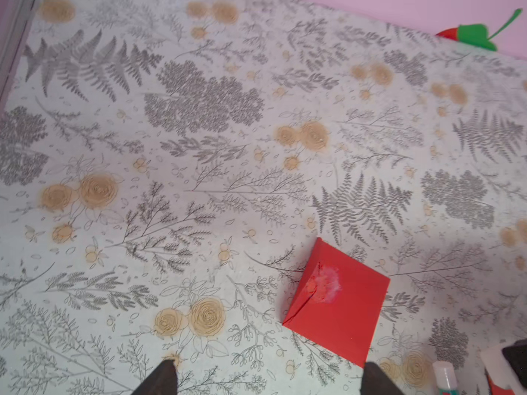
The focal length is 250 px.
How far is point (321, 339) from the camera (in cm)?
27.5
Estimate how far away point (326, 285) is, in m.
0.291
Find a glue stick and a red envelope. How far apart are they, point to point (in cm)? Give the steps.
Glue stick: pixel (446, 382), depth ≈ 28.7 cm
Red envelope: pixel (337, 303), depth ≈ 28.9 cm
Difference across the image ≈ 15.1 cm
Depth difference = 28.9 − 28.7 = 0.2 cm
Straight-line distance = √(difference across the image² + depth difference²) = √(15.1² + 0.2²) = 15.1 cm
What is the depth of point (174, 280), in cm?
26.6
